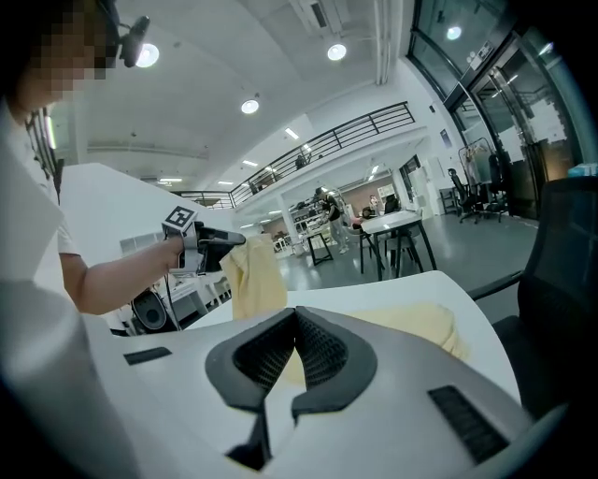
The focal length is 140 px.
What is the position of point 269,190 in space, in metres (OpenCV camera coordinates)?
(-1.021, -1.738, 5.193)

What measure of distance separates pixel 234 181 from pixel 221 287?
26.918 feet

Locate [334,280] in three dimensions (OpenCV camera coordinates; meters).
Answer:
(0.645, 0.738, 2.266)

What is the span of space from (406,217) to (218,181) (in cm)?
993.1

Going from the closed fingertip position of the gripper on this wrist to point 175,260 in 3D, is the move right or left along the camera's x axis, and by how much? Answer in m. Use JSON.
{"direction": "left", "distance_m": 0.253}

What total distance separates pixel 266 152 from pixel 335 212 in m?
6.096

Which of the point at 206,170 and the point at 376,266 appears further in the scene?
the point at 206,170

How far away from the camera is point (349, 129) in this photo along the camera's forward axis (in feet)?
12.614

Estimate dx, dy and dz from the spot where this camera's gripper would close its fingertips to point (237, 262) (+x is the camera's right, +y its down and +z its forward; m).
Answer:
(-0.130, 0.009, 0.208)

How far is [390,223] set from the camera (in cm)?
148.2

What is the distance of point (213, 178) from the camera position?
7.279m

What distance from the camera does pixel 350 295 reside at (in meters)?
0.524

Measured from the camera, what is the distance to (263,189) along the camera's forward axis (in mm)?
5273

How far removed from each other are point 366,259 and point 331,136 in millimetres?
4084

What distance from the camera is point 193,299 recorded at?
8.003ft

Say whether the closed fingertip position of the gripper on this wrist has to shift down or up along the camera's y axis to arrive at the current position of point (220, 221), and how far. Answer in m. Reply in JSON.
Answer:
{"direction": "up", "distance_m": 0.491}

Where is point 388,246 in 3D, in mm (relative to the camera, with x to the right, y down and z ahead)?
(1173, 134, 1622)

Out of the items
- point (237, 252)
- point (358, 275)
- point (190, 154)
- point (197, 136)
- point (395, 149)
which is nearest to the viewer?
point (237, 252)

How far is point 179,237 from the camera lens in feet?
0.851

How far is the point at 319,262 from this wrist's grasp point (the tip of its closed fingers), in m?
3.395

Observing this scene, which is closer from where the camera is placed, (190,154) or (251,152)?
(190,154)

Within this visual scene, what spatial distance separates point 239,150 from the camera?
5786 millimetres

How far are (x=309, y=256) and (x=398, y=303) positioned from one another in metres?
4.079

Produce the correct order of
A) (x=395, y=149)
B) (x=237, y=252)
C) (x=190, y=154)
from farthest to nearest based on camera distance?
(x=190, y=154) > (x=395, y=149) > (x=237, y=252)

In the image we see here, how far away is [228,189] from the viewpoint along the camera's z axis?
947.1cm

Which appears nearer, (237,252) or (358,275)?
(237,252)

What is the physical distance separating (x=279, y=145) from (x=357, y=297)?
821.1cm
